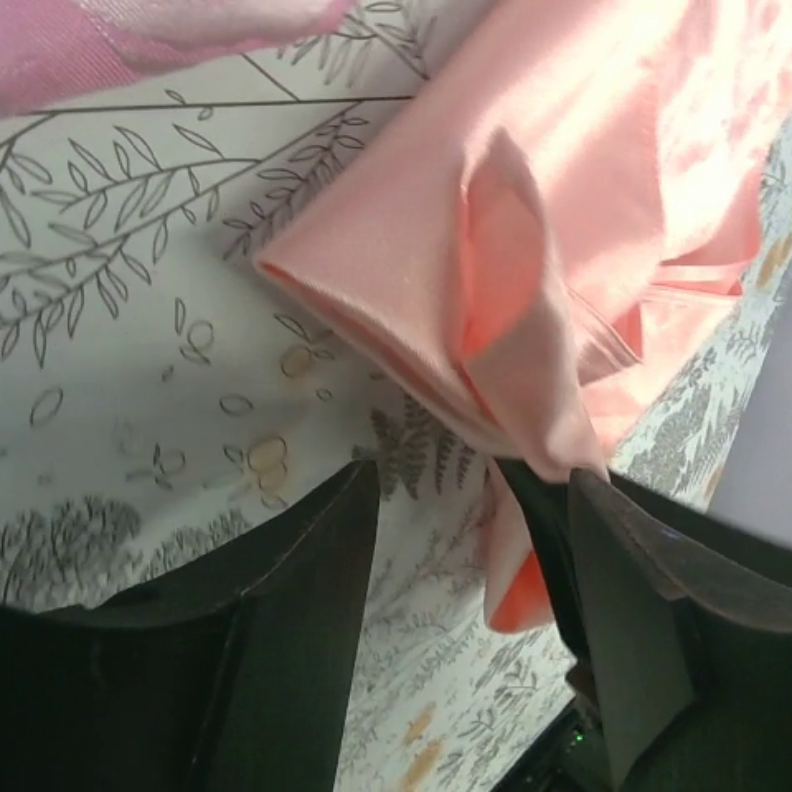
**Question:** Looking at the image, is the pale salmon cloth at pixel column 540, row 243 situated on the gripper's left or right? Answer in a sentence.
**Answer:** In the photo, the pale salmon cloth at pixel column 540, row 243 is found to the right of the gripper.

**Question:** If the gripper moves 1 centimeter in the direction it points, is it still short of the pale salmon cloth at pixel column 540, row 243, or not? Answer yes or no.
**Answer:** yes

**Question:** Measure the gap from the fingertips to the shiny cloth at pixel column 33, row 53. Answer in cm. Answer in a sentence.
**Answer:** The shiny cloth at pixel column 33, row 53 lies roughly 10.7 centimeters from the fingertips.

